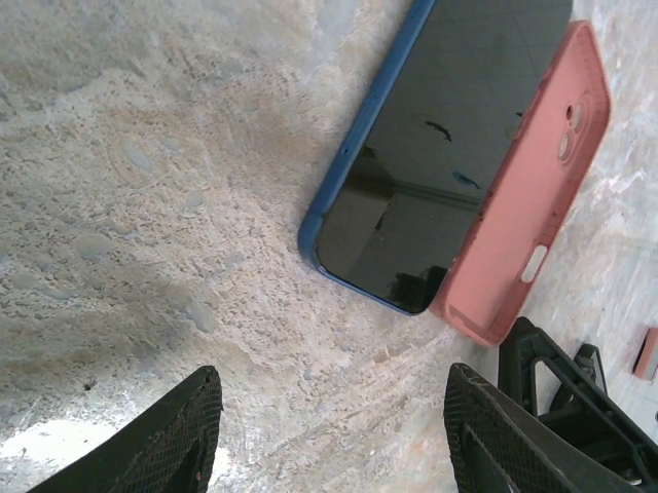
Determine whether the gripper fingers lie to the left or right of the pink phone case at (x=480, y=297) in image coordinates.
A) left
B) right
A

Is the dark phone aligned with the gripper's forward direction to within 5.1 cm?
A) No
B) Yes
B

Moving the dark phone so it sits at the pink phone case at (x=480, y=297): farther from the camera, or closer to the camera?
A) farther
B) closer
A

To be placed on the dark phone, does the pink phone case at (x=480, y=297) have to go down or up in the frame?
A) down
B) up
B

